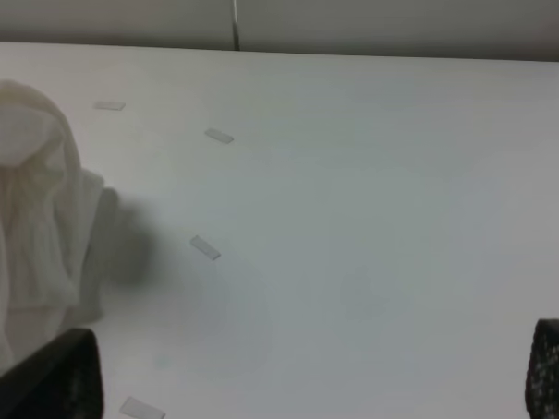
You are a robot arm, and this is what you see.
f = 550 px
the shirt at column 37, row 204 approach depth from the gripper tips (cm) = 21.5
the shirt at column 37, row 204 left/right of gripper = left
